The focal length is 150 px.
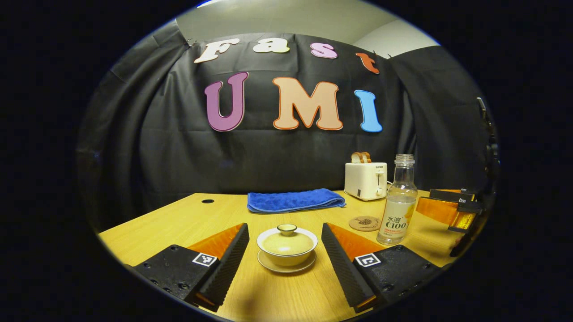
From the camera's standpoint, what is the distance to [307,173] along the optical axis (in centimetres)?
68.6

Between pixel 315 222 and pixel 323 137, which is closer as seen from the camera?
pixel 315 222

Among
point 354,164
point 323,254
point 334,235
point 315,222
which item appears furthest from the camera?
point 354,164

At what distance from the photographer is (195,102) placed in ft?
1.94

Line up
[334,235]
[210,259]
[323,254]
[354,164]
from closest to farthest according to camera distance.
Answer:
[210,259] < [334,235] < [323,254] < [354,164]

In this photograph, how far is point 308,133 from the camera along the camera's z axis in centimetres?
65.2

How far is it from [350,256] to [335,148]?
2.126ft

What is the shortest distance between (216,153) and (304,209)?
0.50m

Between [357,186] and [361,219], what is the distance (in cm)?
23.8

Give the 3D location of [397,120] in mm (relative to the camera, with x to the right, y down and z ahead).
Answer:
(672, -299, 634)

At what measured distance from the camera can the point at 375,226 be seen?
0.26 m

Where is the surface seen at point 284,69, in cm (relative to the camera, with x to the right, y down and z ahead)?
(-1.0, -57.7, 61.7)

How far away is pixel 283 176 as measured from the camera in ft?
2.24

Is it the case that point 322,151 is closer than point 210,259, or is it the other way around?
point 210,259

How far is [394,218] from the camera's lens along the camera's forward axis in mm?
177

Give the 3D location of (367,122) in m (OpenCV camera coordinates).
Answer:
(0.433, -0.249, 0.642)

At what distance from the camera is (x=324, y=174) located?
68.9cm

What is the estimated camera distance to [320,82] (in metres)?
0.62

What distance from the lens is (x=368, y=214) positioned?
1.162 feet

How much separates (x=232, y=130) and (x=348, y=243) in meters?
0.66

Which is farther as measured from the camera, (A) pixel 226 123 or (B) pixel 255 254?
(A) pixel 226 123

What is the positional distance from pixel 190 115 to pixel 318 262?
84.0cm

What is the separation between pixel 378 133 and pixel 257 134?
633 millimetres
